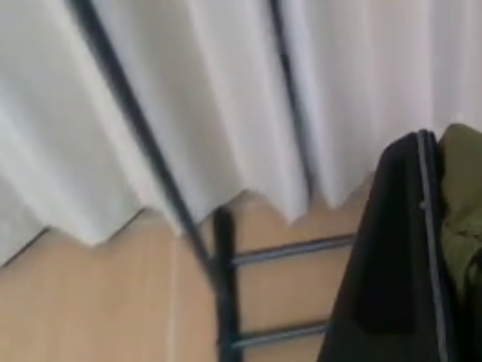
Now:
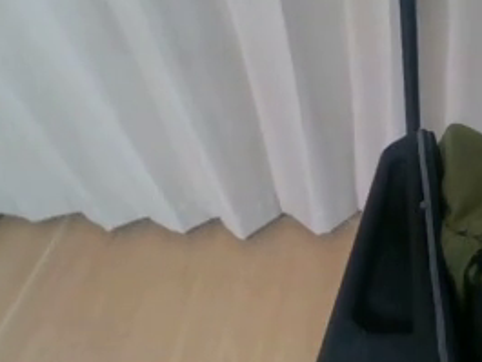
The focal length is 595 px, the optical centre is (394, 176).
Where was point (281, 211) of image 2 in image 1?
[38, 225]
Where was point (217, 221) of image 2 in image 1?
out of view
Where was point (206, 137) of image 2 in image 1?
out of view
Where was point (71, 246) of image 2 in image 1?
out of view
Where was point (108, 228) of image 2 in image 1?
out of view
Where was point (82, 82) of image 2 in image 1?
out of view
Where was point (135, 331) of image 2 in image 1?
out of view
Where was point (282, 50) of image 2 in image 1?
out of view
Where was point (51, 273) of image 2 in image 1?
out of view
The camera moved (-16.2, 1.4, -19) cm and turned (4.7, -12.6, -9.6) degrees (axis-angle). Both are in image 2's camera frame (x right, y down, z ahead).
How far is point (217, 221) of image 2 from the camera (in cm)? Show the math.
In image 1: out of view, so can't triangulate
Depth by eye ≈ 148.5 cm
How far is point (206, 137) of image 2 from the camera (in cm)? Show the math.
In image 1: out of view, so can't triangulate
Depth by eye ≈ 119.1 cm
